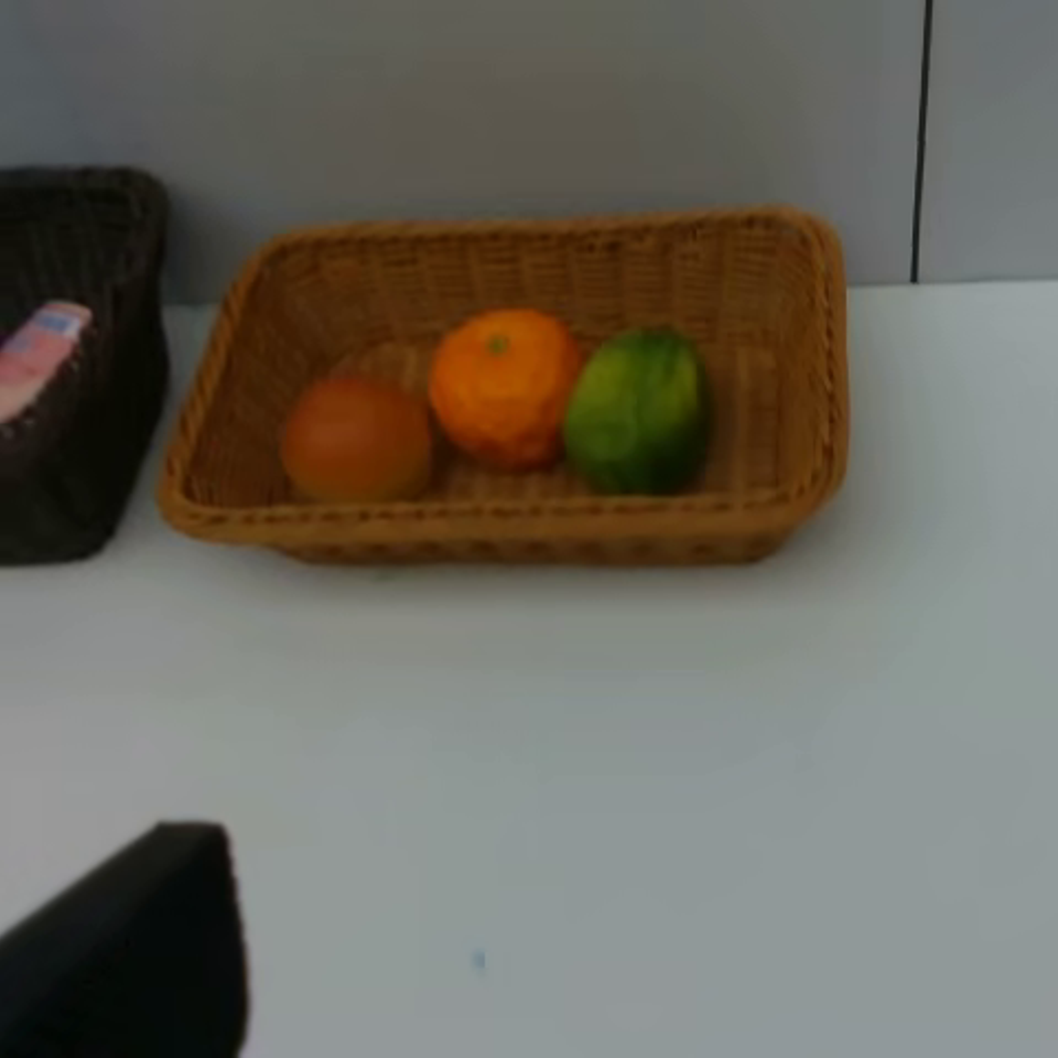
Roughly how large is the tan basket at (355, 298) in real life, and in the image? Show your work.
Real size: about 29.2 cm
Edge pixels: (188, 398), (844, 383)
Size in pixels = sqrt((844 - 188)^2 + (398 - 383)^2) = 656 px
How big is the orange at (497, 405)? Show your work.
Real size: about 7.3 cm
Edge pixels: (485, 463), (519, 308)
Size in pixels = sqrt((519 - 485)^2 + (463 - 308)^2) = 159 px
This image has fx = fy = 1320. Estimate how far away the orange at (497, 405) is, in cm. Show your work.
Distance from the camera = focal length * real size / size in pixels = 1320 * 7.3 / 159 = 60.6 cm
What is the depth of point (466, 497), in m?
0.613
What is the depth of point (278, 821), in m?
0.538
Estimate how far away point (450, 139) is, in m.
0.638
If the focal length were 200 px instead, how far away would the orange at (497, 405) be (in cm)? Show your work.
Distance from the camera = focal length * real size / size in pixels = 200 * 7.3 / 159 = 9.2 cm
